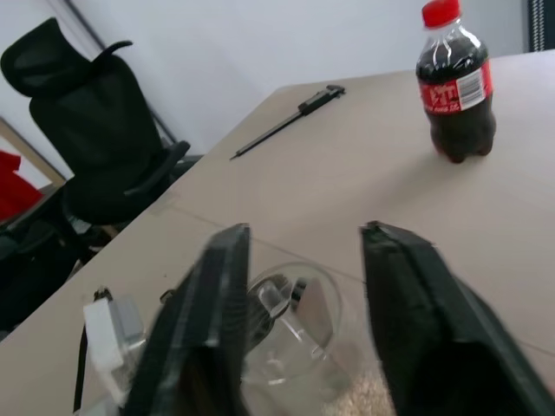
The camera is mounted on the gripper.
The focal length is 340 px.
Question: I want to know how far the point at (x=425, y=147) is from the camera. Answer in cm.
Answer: 39.6 cm or so.

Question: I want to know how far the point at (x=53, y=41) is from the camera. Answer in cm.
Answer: 88.1 cm or so.

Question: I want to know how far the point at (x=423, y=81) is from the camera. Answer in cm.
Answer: 32.1 cm or so.

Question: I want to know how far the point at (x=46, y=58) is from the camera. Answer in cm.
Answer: 90.2 cm or so.

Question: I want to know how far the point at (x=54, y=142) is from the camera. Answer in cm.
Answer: 106.6 cm or so.

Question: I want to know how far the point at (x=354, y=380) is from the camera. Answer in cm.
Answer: 24.4 cm or so.

